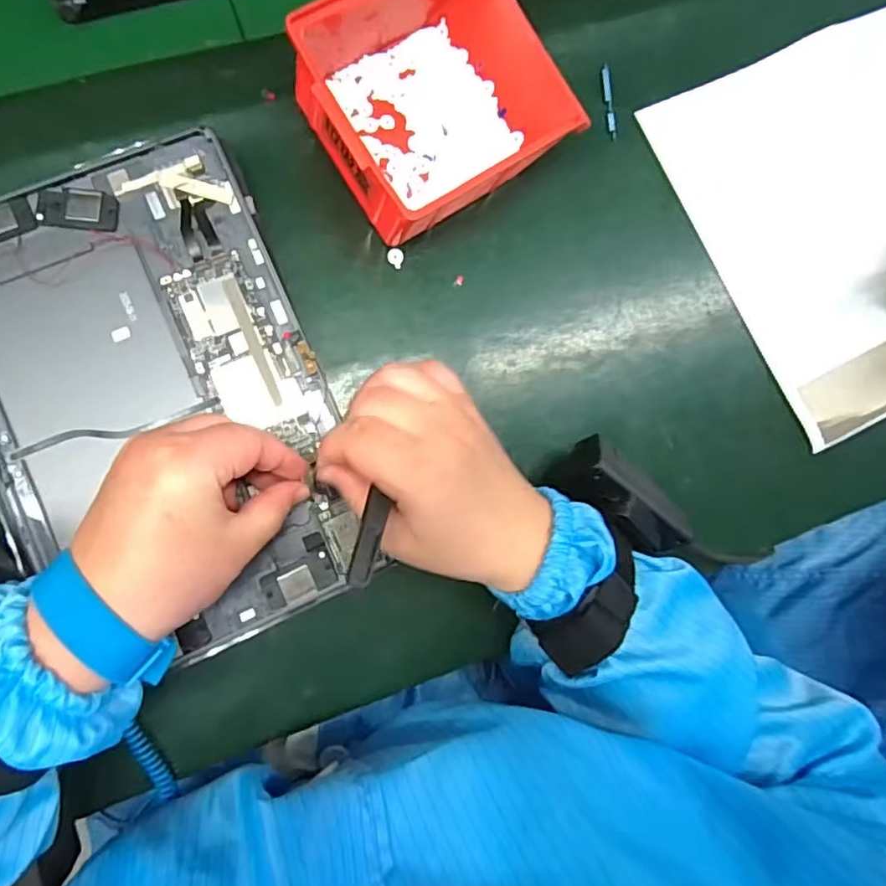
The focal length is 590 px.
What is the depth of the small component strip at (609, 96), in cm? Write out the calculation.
Opposite edges: (604, 64), (613, 138)
Physical size ≈ 4.8 cm
Apparent size = √((613 − 604)² + (138 − 64)²) = 75 px
Distance from the camera = focal length × physical size / apparent size = 590 × 4.8 / 75 = 37.8 cm
